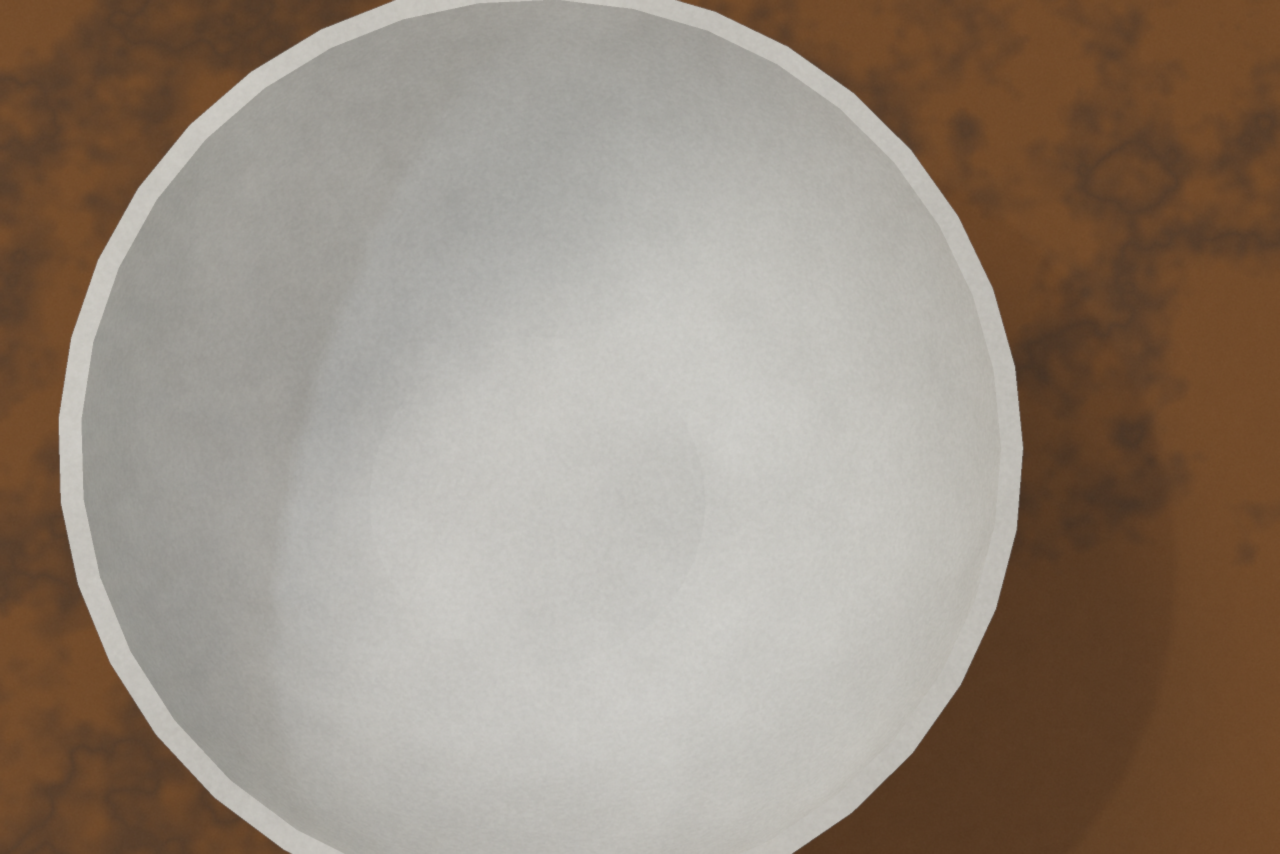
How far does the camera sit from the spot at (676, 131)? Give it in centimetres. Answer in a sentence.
The photo places the spot at (676, 131) at a depth of 42.0 cm.
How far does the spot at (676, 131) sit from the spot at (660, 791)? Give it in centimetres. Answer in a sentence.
The Euclidean distance from the spot at (660, 791) to the spot at (676, 131) measures 9.7 cm.
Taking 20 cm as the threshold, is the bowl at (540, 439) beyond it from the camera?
yes
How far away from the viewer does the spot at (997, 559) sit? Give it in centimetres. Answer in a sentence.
The z-distance from the camera to the spot at (997, 559) is 38.4 cm.
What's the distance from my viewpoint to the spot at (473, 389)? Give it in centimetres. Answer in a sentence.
The spot at (473, 389) sits 43.3 cm from the camera.
